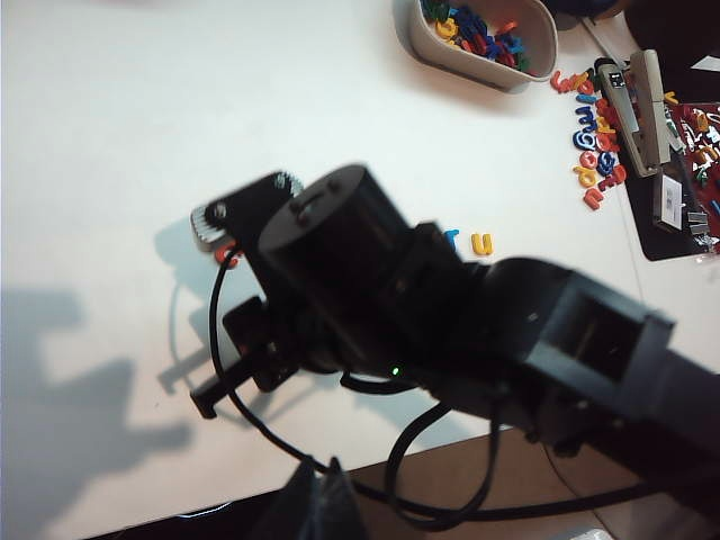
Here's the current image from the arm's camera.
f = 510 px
**Question:** Depth check: is point (x=145, y=359) in front of point (x=599, y=305) from the camera's point of view?
**Answer:** no

**Question:** The beige tray — depth? Reply in plain English.
**Answer:** The beige tray has a depth from the camera of 53.7 cm.

**Question:** I'm wondering how far point (x=626, y=227) is from point (x=71, y=282). Reply in plain English.
**Answer:** The Euclidean distance from point (x=71, y=282) to point (x=626, y=227) measures 62.5 cm.

